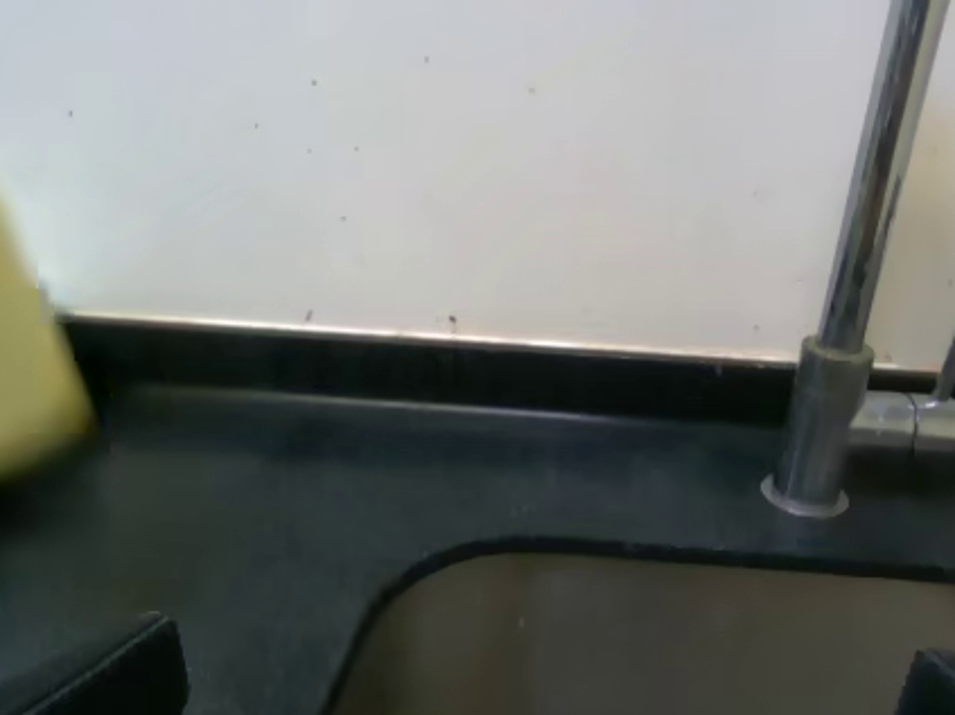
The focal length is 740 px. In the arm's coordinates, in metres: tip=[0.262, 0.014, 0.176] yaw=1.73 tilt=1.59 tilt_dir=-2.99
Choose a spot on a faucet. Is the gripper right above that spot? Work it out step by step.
Faucet: pixel (843, 418)
Spot straight below the gripper: below the image
Offset right in the image ≈ 0.164 m
Offset up in the image ≈ 0.289 m
Image right, in the arm's axes = (cos(yaw), sin(yaw)) = (cos(1.73), sin(1.73)) = (-0.159, 0.987)
Image up, in the arm's axes = (-sin(yaw), cos(yaw)) = (-0.987, -0.159)
Move = offset right * image right + offset up * image up = 0.164 * (-0.159, 0.987) + 0.289 * (-0.987, -0.159) = (-0.311, 0.116) m
Goal = tip + move = (0.262, 0.014) + (-0.311, 0.116) = (-0.049, 0.130) m
Length of the move = sqrt((-0.311)^2 + 0.116^2) = 0.332 m
Lined up (within 0.02 m)? 0.332 >= 0.02, so no
